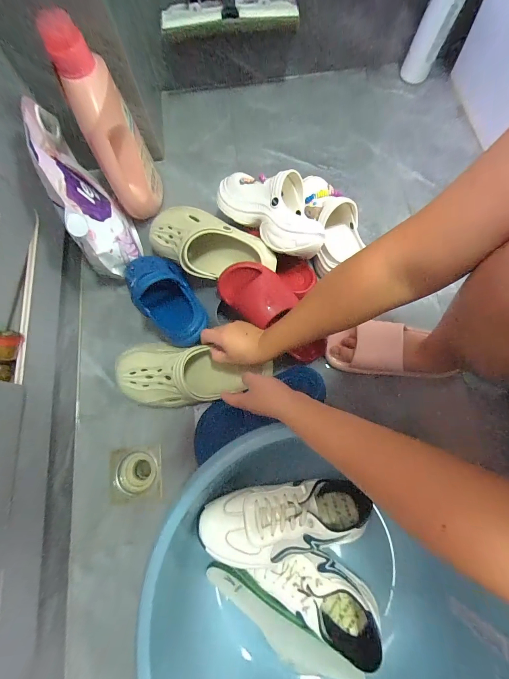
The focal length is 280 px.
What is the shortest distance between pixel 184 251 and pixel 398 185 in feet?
1.911

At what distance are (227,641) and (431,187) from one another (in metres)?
1.014

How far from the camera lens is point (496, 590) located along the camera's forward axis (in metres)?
0.201

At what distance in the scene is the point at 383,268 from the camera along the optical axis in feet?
1.013

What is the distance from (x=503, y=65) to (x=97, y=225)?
42.20 inches

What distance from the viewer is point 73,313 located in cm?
62.3

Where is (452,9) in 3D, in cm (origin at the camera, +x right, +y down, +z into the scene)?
(45.7, -76.3, 65.8)

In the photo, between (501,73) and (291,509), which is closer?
(291,509)

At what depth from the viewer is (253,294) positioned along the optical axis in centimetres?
52.5

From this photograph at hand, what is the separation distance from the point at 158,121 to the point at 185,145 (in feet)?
0.264

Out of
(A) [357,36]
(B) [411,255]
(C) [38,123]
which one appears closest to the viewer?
(B) [411,255]

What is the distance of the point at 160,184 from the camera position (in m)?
0.696

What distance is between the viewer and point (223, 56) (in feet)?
2.527

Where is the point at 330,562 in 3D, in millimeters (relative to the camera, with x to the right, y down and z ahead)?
(123, 359, 458)

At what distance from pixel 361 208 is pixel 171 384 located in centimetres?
62.6

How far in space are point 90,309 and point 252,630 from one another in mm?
680

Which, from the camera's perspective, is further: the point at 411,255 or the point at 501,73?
the point at 501,73

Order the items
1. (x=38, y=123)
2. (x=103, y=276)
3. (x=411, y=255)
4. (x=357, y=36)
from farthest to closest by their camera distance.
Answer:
(x=357, y=36)
(x=103, y=276)
(x=38, y=123)
(x=411, y=255)

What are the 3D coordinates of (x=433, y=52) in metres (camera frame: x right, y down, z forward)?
(0.464, -0.743, 0.738)

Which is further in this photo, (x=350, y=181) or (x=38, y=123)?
(x=350, y=181)

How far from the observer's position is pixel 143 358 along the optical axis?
521mm

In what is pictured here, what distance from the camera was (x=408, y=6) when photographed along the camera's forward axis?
2.289 ft

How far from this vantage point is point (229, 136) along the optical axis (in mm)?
835
